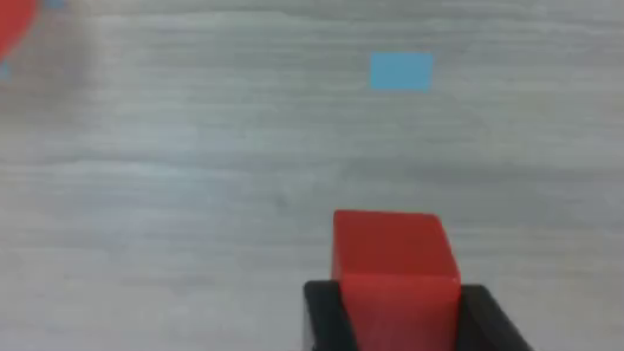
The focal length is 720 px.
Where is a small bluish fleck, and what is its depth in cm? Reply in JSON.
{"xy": [396, 71], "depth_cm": 33.2}
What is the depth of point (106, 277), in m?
0.40
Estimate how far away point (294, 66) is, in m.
0.34
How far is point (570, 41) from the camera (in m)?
0.32
